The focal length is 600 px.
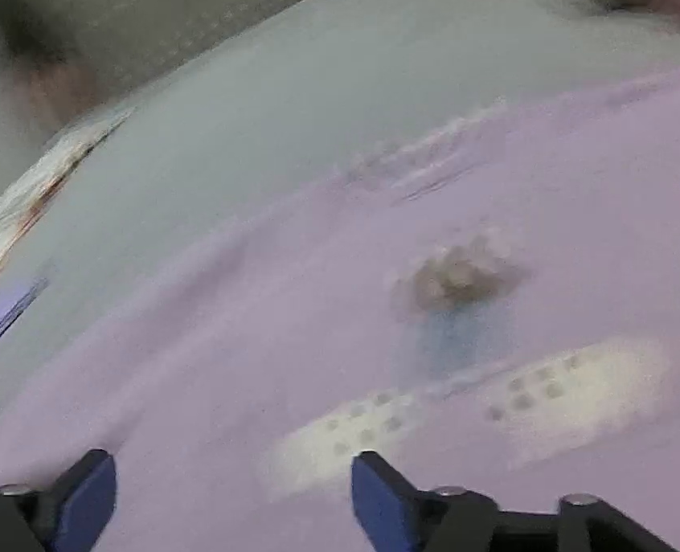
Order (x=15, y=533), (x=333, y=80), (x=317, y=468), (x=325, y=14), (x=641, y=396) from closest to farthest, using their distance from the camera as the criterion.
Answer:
(x=15, y=533), (x=641, y=396), (x=317, y=468), (x=333, y=80), (x=325, y=14)

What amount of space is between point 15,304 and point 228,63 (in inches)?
29.14

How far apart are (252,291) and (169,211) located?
28.9 centimetres

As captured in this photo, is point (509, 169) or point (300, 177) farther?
point (300, 177)

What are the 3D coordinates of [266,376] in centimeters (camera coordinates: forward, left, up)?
(32.9, 4.1, -5.6)

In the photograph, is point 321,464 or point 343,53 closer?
point 321,464

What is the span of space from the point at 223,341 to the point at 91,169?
931mm

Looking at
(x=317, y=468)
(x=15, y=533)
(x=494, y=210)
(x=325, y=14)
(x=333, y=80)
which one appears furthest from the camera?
(x=325, y=14)

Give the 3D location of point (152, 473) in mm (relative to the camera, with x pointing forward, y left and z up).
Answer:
(308, 103, -110)

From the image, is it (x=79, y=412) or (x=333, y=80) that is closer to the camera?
(x=79, y=412)

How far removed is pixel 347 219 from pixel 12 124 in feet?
8.458

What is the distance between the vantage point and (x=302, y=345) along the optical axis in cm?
33.4

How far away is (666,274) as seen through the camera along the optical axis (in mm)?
238

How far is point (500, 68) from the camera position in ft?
1.681

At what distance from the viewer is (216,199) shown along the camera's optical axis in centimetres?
60.3

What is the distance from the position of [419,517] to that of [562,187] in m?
0.274

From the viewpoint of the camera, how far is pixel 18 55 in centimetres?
234.0

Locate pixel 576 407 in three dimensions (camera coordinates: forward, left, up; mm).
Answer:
(213, -92, -48)

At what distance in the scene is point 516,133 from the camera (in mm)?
400

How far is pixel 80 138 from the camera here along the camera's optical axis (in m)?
1.453

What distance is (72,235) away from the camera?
823 mm

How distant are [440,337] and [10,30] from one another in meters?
2.769

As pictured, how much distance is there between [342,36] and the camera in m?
0.896
